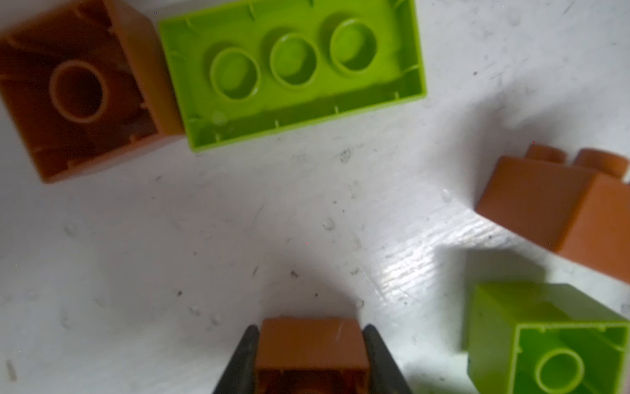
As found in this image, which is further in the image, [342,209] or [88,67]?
[342,209]

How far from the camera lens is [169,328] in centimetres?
10.1

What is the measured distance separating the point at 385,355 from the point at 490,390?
0.036m

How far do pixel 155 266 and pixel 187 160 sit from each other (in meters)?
0.036

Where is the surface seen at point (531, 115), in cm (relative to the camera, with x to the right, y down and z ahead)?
(6.7, -2.4, 8.9)

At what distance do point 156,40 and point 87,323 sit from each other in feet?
0.300

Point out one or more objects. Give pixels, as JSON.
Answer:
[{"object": "small brown plastic cube", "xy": [311, 377]}]

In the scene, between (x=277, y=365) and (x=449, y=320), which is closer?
(x=277, y=365)

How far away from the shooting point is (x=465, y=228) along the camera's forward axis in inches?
3.78

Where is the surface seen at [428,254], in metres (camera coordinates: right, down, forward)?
(0.038, 0.018, 0.098)

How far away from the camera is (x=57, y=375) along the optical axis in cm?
10.4

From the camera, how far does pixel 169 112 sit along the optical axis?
0.228 ft

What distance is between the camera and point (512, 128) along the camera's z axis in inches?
3.53

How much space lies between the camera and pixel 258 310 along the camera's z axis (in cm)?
10.1

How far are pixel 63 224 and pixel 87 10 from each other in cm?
6.5

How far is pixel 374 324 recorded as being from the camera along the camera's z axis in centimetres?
10.3

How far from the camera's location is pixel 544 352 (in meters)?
0.083

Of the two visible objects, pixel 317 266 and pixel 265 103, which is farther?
pixel 317 266
